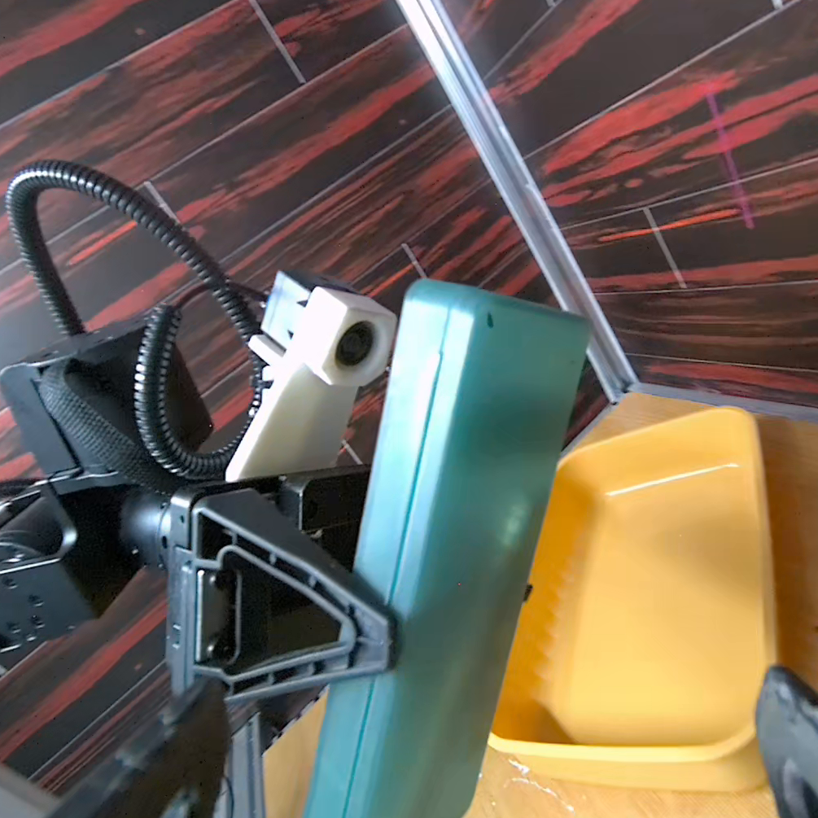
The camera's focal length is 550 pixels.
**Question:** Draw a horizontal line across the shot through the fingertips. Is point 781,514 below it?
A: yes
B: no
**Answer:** B

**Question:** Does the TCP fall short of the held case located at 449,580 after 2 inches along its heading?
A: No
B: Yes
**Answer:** B

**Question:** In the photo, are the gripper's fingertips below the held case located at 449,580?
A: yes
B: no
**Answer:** A

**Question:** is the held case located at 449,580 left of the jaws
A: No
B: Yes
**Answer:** B

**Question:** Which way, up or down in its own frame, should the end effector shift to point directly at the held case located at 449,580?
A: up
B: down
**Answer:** B

